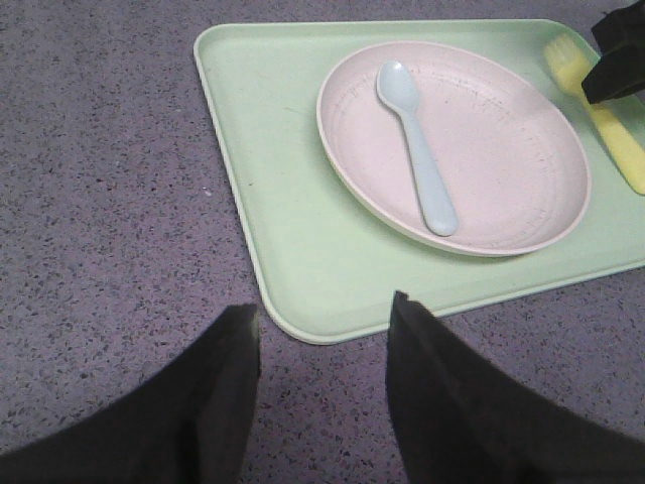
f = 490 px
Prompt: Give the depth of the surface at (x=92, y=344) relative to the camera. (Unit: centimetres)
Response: 24.6 centimetres

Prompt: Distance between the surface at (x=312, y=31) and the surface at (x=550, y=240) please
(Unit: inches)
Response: 9.9 inches

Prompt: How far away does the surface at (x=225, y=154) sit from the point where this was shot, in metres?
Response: 0.313 metres

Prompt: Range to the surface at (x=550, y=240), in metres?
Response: 0.308 metres

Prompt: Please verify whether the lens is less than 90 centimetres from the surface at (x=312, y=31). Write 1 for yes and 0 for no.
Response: 1

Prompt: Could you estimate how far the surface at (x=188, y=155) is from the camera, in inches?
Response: 12.8 inches

